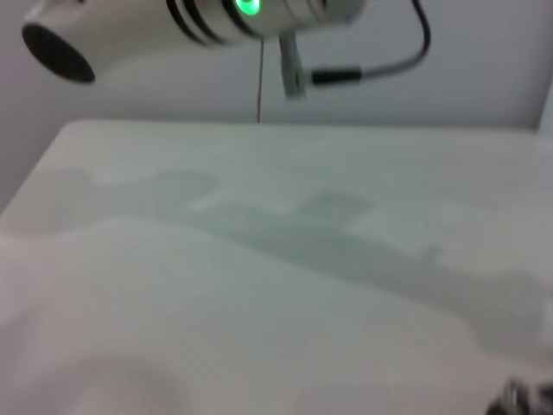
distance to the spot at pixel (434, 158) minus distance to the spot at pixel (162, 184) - 11.3 cm
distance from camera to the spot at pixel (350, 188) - 46.8 cm
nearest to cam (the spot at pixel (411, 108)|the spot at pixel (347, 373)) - The spot at pixel (347, 373)
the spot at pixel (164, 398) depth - 23.9 cm
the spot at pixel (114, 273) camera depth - 32.4 cm
